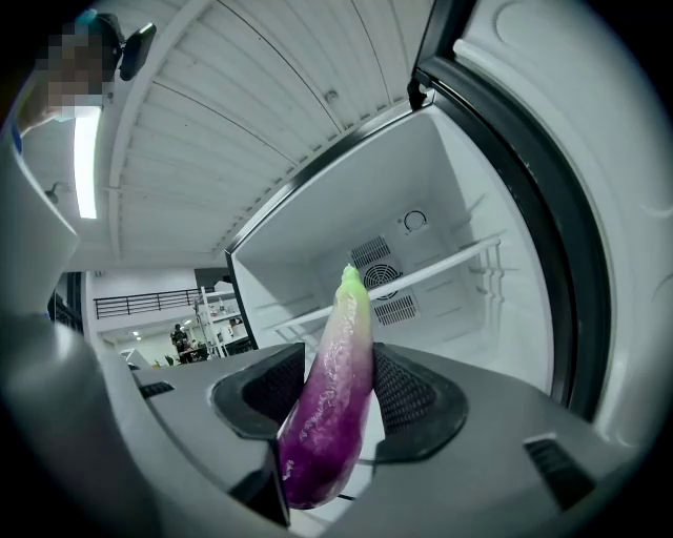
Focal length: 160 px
What's the distance from my viewpoint to the open fridge at (463, 200)? approximately 17.0 centimeters
How far from the camera would you say the eggplant at (337, 406) is? approximately 7.2 centimeters
Give the depth of the point at (245, 200) relative to the camera. approximately 219.9 centimeters
